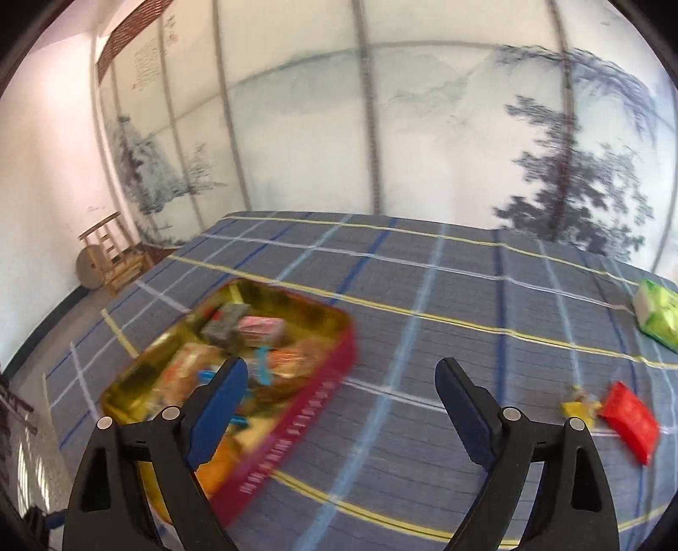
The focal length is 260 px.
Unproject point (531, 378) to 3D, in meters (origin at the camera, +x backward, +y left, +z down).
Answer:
(-0.190, -0.184, 0.088)

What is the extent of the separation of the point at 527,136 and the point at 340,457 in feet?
2.231

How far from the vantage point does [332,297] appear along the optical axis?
32.9cm

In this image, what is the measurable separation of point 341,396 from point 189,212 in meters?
1.364

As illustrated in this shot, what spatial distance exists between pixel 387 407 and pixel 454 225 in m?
0.389

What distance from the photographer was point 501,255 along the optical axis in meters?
0.361

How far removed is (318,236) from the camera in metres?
0.484

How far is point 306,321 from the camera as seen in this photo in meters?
0.278

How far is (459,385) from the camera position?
82 mm

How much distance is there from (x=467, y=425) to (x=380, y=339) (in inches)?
7.63

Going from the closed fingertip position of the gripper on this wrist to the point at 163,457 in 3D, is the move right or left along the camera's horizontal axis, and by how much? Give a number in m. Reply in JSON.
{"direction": "left", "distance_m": 0.048}

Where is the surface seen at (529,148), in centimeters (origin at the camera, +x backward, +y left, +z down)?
(-41.9, -43.7, -32.1)

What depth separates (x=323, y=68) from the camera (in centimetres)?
50.9

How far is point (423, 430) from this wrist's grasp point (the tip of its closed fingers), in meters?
0.112

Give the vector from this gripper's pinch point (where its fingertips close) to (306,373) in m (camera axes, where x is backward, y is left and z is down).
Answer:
(-0.092, 0.031, 0.040)

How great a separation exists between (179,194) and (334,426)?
1416mm

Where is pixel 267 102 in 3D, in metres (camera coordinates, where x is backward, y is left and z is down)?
(-0.627, 0.223, -0.561)

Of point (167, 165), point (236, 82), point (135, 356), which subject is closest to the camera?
point (135, 356)

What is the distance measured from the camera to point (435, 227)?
46.1 cm

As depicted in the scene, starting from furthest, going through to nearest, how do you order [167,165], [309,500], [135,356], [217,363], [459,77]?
[167,165] > [459,77] > [135,356] > [217,363] > [309,500]

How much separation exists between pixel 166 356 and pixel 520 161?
75.5 centimetres

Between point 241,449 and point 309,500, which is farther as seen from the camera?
point 241,449

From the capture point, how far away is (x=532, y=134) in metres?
0.397

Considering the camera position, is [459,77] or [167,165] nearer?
[459,77]

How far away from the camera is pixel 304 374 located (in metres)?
0.221

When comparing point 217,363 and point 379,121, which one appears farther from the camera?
point 379,121

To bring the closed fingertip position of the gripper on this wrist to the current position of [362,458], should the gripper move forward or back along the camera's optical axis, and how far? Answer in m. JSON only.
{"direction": "forward", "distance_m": 0.037}
